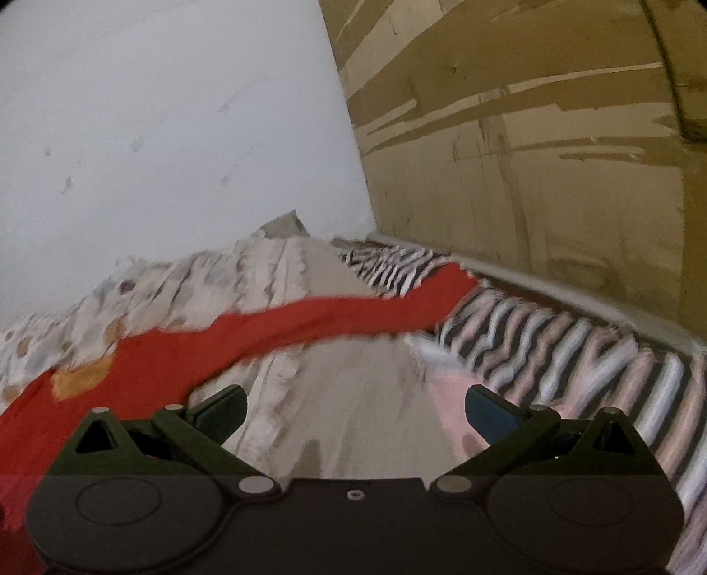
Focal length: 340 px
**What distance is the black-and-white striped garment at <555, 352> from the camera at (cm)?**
26.6cm

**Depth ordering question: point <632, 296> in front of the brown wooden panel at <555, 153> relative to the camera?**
Yep

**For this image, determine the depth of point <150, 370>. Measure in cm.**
35.6cm

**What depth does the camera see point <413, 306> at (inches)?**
19.0in

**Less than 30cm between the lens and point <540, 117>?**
Nope

